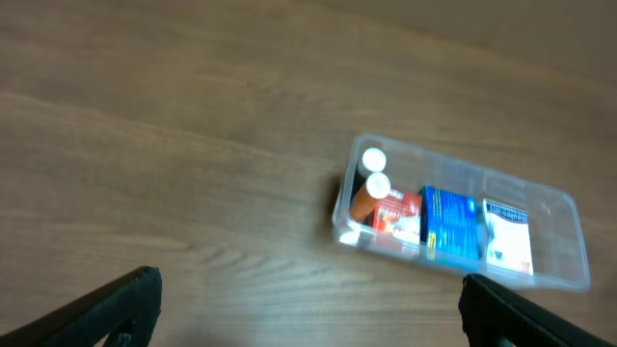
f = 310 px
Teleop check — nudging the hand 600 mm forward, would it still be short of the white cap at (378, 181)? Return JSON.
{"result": false}
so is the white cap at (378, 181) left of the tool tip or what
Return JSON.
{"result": false}
